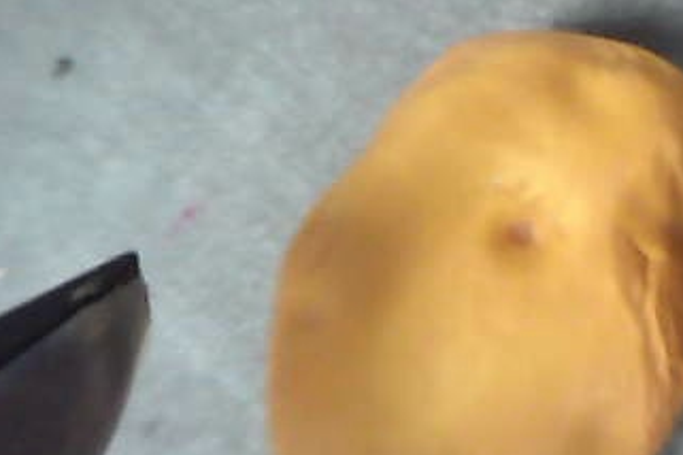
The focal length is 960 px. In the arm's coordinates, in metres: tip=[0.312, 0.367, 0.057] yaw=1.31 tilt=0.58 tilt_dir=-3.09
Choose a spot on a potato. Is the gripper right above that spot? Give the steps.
Potato: at (501, 300)
Going straight down, the gripper lands at: (484, 279)
Offset right in the picture ~ 0.005 m
Offset up in the picture ~ -0.002 m
Picture right, in the arm's axes = (cos(yaw), sin(yaw)) = (cos(1.31), sin(1.31)) = (0.258, 0.966)
Picture up, in the arm's axes = (-sin(yaw), cos(yaw)) = (-0.966, 0.258)
Move = offset right * picture right + offset up * picture up = 0.005 * (0.258, 0.966) + (-0.002) * (-0.966, 0.258) = (0.003, 0.004) m
Target = tip + move = (0.312, 0.367) + (0.003, 0.004) = (0.315, 0.371) m
Length of the move = sqrt(0.003**2 + 0.004**2) = 0.005 m
Lined up (within 0.02 m)? 0.005 < 0.02, so yes
